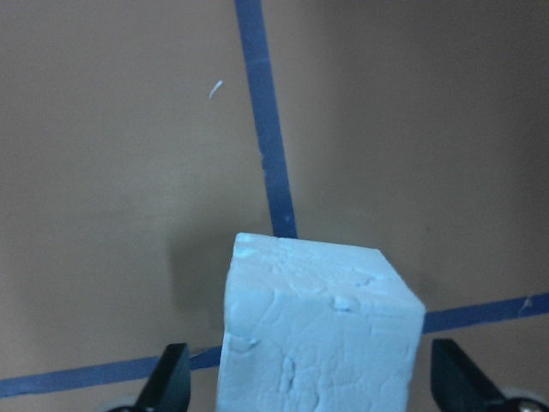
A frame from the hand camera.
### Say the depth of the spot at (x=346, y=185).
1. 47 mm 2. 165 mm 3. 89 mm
2.

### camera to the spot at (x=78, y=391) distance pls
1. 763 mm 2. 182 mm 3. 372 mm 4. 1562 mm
2.

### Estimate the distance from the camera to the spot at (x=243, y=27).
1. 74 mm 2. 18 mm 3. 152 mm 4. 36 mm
3.

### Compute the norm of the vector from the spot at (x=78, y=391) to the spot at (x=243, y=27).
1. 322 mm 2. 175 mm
2.

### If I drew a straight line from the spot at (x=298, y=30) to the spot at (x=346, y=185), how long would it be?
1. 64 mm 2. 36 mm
1.

